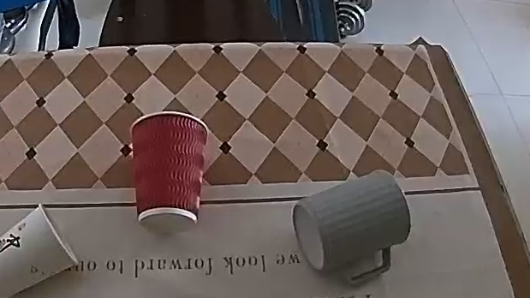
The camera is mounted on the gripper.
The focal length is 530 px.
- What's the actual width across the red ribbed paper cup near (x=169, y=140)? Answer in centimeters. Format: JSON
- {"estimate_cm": 7.4}
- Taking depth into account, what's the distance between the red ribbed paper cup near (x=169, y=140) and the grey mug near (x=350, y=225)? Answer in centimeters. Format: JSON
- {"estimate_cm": 20.9}
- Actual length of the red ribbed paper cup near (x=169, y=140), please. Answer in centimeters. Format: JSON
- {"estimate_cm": 12.5}
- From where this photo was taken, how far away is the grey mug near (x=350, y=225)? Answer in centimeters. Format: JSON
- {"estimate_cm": 51.4}
